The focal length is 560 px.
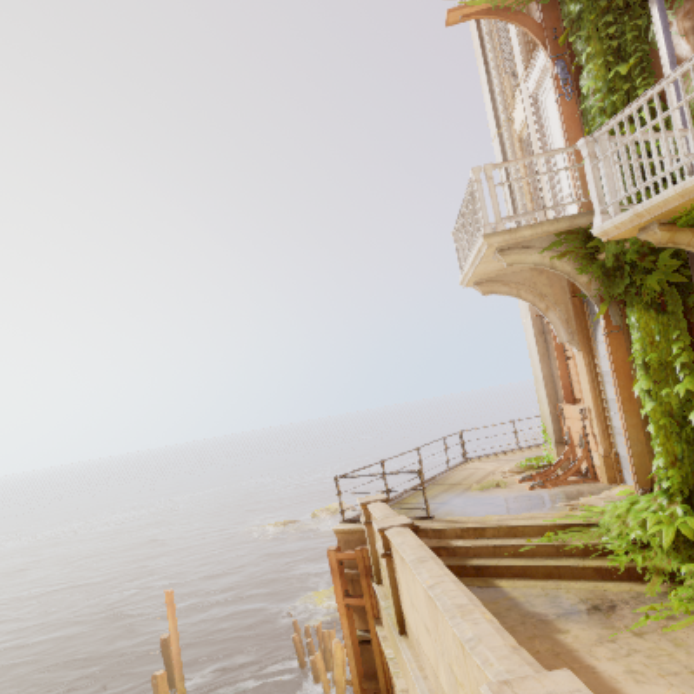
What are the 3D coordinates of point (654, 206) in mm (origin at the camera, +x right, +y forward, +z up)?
(3236, 6375, 1449)

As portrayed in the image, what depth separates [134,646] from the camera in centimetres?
2979

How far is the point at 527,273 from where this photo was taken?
1198 cm

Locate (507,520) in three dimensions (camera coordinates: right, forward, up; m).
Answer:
(2.70, 9.55, -3.03)

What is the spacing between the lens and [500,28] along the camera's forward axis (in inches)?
535

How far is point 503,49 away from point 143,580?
150 feet

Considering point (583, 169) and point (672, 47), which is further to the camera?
point (583, 169)

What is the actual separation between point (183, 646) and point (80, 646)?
7.63m

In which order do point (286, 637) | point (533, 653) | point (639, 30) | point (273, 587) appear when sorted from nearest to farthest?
point (533, 653)
point (639, 30)
point (286, 637)
point (273, 587)

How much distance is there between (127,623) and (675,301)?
37034 millimetres

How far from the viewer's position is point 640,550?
7.81 m

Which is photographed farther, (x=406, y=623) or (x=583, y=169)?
(x=583, y=169)

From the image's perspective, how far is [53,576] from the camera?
5162 centimetres

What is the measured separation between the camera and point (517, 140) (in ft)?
46.7

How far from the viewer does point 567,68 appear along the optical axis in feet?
32.0

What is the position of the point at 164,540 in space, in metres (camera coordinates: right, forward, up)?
(-21.46, 61.68, -22.75)

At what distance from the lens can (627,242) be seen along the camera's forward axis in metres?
8.61

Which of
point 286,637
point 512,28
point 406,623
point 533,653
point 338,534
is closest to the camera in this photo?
point 533,653

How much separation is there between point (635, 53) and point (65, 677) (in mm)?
33929

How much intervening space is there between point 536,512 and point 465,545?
1.68 m

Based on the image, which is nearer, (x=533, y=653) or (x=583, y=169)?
(x=533, y=653)

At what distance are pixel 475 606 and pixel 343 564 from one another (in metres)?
7.11

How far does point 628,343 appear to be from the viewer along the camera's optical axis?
9.11 m
